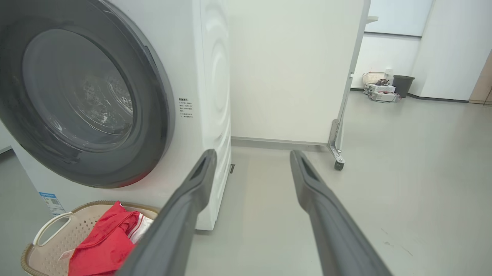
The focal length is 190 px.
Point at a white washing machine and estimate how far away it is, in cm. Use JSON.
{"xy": [115, 106], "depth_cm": 45.4}
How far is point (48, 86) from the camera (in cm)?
42.4
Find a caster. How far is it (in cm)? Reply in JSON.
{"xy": [339, 165], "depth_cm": 100.9}
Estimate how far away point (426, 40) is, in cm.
272.9
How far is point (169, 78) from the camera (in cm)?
40.2
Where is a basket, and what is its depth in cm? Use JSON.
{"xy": [371, 77], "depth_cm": 289.1}
